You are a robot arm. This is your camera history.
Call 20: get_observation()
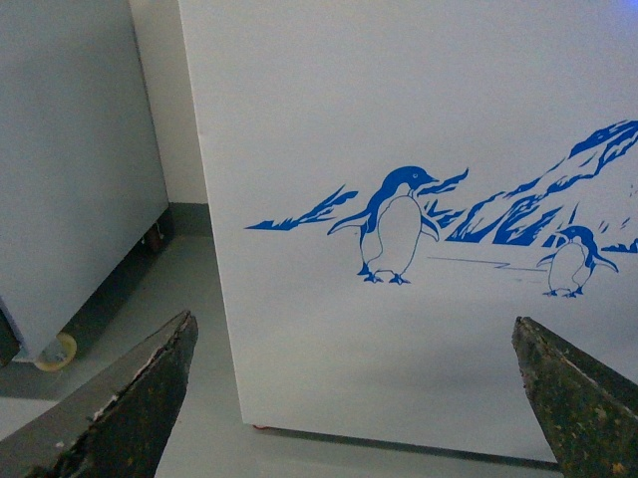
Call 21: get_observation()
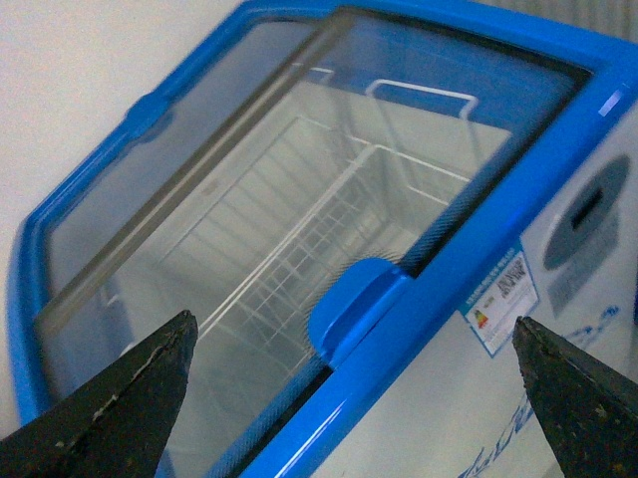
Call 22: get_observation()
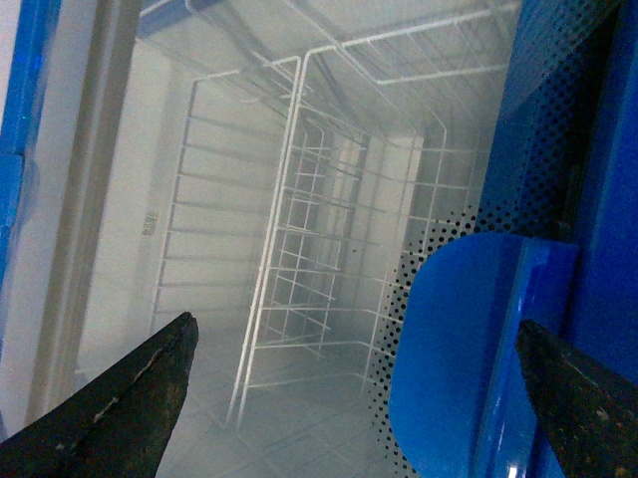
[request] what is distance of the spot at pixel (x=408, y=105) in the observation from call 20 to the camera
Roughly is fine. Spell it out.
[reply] Thirteen inches.
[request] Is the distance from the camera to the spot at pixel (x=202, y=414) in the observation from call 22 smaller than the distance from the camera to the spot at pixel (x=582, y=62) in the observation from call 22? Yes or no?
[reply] No.
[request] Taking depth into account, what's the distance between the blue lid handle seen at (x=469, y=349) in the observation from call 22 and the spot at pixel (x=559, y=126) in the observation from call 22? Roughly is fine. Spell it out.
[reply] Three inches.
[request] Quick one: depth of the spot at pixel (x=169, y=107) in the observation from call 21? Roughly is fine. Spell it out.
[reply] Twenty-two inches.
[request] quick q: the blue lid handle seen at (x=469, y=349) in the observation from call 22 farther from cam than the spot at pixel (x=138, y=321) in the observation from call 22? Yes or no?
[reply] No.
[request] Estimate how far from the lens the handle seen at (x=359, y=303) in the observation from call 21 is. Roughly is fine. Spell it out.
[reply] Nine inches.
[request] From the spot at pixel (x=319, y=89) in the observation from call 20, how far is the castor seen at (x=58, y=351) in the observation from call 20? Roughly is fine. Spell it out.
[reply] Twenty-six inches.
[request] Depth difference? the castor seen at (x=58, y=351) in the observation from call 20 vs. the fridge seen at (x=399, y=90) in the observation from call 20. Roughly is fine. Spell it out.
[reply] Fifteen inches.
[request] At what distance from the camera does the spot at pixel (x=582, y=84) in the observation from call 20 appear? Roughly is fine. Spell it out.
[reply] Twelve inches.
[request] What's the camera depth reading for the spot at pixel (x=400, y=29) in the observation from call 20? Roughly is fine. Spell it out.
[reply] Twelve inches.
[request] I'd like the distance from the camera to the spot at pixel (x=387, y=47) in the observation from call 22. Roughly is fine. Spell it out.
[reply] Thirteen inches.
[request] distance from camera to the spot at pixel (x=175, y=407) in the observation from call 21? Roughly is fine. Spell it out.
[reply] Three inches.
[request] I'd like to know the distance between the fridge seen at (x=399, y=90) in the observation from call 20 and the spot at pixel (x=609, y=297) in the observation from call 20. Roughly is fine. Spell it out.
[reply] Eleven inches.
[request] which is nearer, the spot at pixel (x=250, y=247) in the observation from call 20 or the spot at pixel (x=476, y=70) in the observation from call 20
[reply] The spot at pixel (x=476, y=70) in the observation from call 20.
